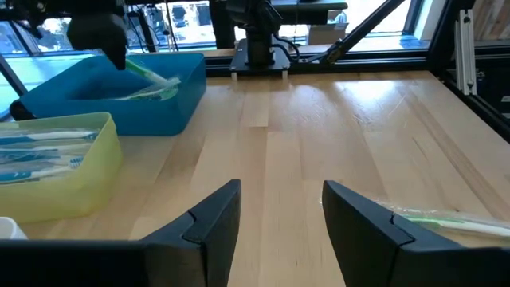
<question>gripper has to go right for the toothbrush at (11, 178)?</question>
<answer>no</answer>
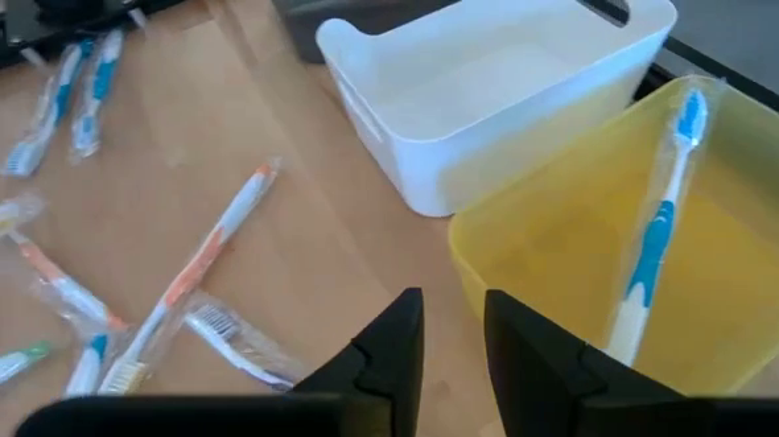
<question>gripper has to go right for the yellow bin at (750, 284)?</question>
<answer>yes</answer>
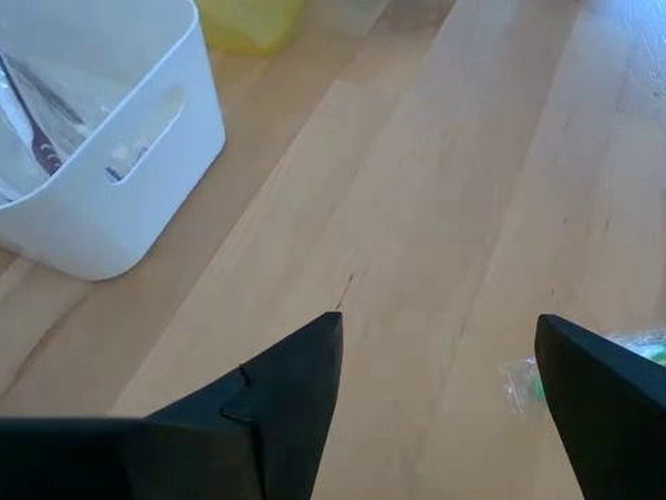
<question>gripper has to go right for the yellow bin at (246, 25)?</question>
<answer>no</answer>
